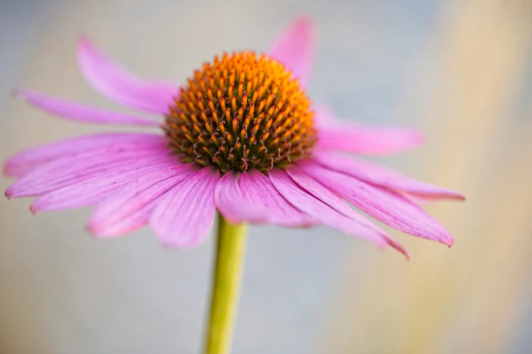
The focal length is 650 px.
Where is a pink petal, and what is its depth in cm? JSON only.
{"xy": [85, 169], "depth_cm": 12.9}
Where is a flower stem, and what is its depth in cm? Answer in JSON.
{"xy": [225, 285], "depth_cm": 13.2}
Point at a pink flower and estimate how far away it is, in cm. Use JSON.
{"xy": [224, 153], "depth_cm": 13.3}
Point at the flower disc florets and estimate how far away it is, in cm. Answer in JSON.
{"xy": [242, 115], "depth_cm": 13.8}
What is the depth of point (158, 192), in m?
0.120
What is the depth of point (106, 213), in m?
0.107
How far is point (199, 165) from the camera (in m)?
0.135
